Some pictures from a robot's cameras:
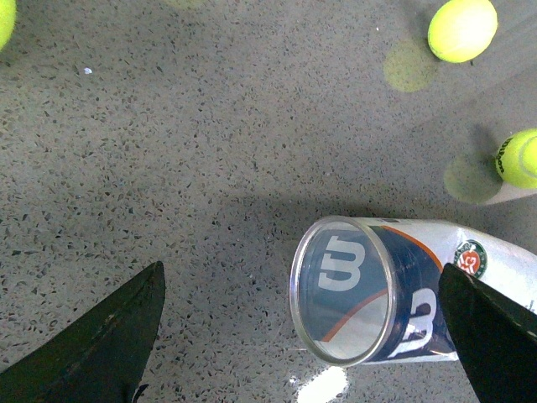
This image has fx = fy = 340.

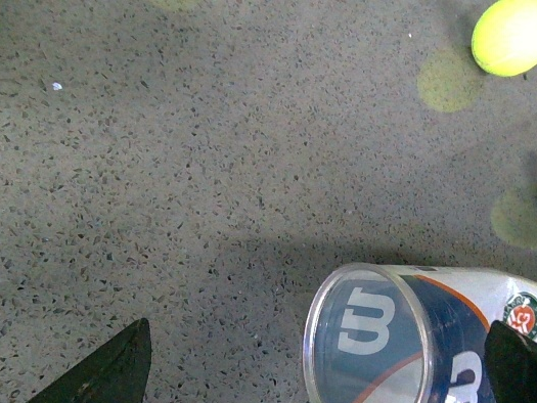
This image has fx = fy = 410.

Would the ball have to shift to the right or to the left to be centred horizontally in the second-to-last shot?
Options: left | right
left
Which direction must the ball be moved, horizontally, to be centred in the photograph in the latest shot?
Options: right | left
left
